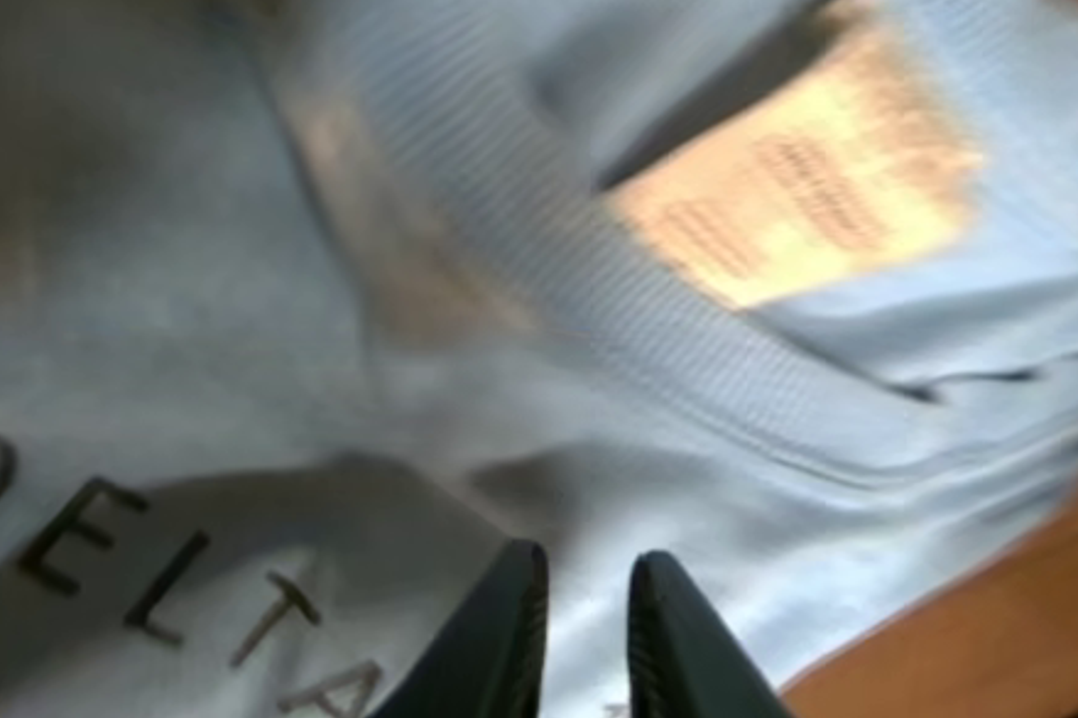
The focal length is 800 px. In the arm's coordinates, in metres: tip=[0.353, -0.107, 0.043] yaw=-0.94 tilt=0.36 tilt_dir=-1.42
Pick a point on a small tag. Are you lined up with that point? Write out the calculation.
Small tag: pixel (812, 194)
Spot straight below the gripper: (495, 339)
Offset right in the image ≈ 0.056 m
Offset up in the image ≈ 0.020 m
Image right, in the arm's axes = (cos(yaw), sin(yaw)) = (cos(-0.94), sin(-0.94)) = (0.590, -0.808)
Image up, in the arm's axes = (-sin(yaw), cos(yaw)) = (0.808, 0.590)
Move = offset right · image right + offset up · image up = 0.056 · (0.590, -0.808) + 0.020 · (0.808, 0.590) = (0.049, -0.033) m
Target = tip + move = (0.353, -0.107) + (0.049, -0.033) = (0.402, -0.140) m
Length of the move = √(0.049² + (-0.033)²) = 0.059 m
Lined up (within 0.02 m)? 0.059 ≥ 0.02, so no
